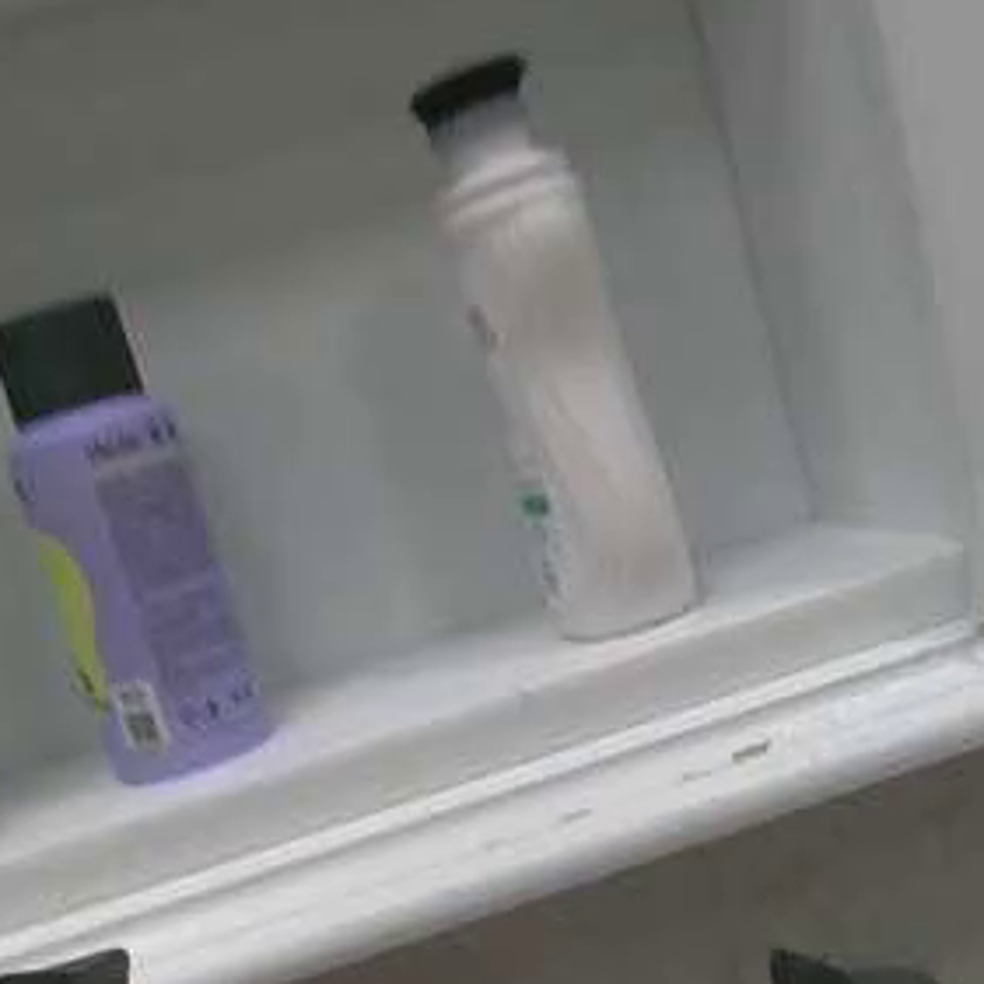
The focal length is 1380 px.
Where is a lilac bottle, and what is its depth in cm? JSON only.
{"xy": [124, 551], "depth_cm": 33.4}
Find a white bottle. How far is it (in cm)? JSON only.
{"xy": [551, 365], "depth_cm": 34.9}
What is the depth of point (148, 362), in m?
0.400
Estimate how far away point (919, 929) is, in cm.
46.4
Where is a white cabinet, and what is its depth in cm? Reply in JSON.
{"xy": [309, 856], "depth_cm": 32.3}
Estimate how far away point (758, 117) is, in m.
0.389
